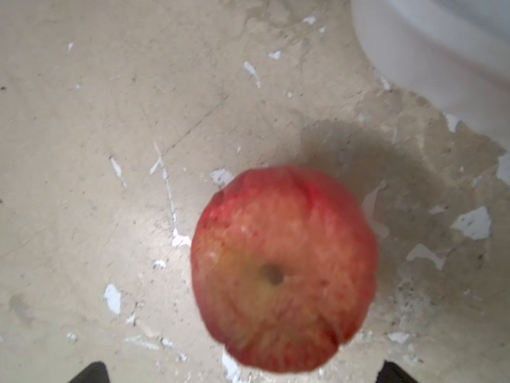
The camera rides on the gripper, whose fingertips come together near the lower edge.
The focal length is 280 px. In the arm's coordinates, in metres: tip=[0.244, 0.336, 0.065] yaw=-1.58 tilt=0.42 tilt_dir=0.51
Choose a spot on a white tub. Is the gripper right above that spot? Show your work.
White tub: pixel (464, 59)
Going straight down, the gripper lands at: (265, 311)
Error right in the image ≈ 0.052 m
Error up in the image ≈ 0.087 m
Image right, in the arm's axes = (cos(yaw), sin(yaw)) = (cos(-1.58), sin(-1.58)) = (-0.009, -1.000)
Image up, in the arm's axes = (-sin(yaw), cos(yaw)) = (1.000, -0.009)
Move = error right · image right + error up · image up = 0.052 · (-0.009, -1.000) + 0.087 · (1.000, -0.009) = (0.087, -0.053) m
Target = tip + move = (0.244, 0.336) + (0.087, -0.053) = (0.331, 0.283) m
Distance to move = √(0.087² + (-0.053)²) = 0.102 m
Lined up (within 0.02 m)? 0.102 ≥ 0.02, so no
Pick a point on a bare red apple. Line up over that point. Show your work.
Bare red apple: pixel (285, 243)
Going straight down, the gripper lands at: (265, 311)
Error right in the image ≈ 0.014 m
Error up in the image ≈ 0.046 m
Image right, in the arm's axes = (cos(yaw), sin(yaw)) = (cos(-1.58), sin(-1.58)) = (-0.009, -1.000)
Image up, in the arm's axes = (-sin(yaw), cos(yaw)) = (1.000, -0.009)
Move = error right · image right + error up · image up = 0.014 · (-0.009, -1.000) + 0.046 · (1.000, -0.009) = (0.046, -0.014) m
Target = tip + move = (0.244, 0.336) + (0.046, -0.014) = (0.290, 0.322) m
Distance to move = √(0.046² + (-0.014)²) = 0.048 m
Lined up to begin with (within 0.02 m)? 0.048 ≥ 0.02, so no
